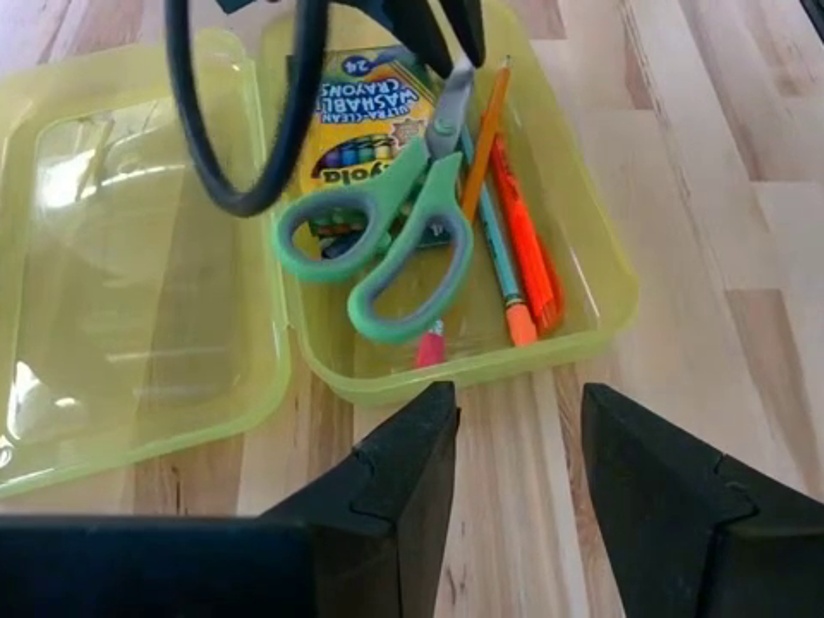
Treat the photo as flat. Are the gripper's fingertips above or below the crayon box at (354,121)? Below
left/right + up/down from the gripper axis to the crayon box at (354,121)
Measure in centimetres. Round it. Left by 7 cm, up by 5 cm
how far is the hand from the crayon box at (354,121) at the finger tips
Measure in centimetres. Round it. 21 cm
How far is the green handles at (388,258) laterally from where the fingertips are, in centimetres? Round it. Left by 5 cm
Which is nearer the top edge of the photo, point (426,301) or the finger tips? Point (426,301)
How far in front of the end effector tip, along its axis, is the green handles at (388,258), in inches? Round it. 5 in
